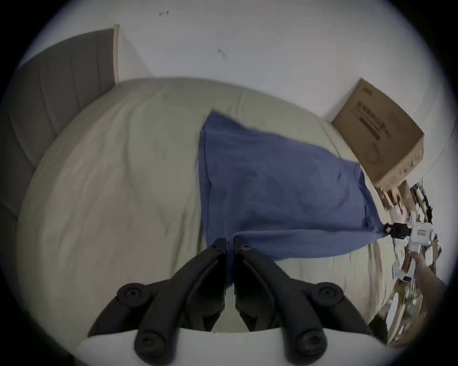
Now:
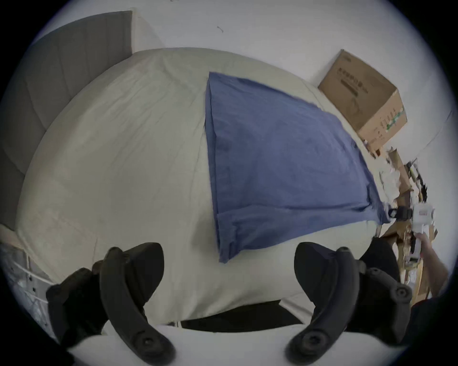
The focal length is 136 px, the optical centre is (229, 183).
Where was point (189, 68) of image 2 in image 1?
[163, 132]
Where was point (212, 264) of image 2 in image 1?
out of view
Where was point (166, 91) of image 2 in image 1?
[117, 224]
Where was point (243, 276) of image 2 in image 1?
out of view
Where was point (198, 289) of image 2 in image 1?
out of view
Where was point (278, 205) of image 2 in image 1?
moved
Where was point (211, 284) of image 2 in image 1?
out of view
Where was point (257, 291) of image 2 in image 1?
out of view
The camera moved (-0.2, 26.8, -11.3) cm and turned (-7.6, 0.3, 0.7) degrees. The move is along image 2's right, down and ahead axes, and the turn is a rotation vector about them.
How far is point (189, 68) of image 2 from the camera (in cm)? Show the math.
Match in image 1: (163, 132)
Lens distortion: too large to triangulate
Estimated depth ~ 35.4 cm
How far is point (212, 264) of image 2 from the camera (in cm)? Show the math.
Match in image 1: out of view, so can't triangulate
Estimated depth ~ 14.5 cm
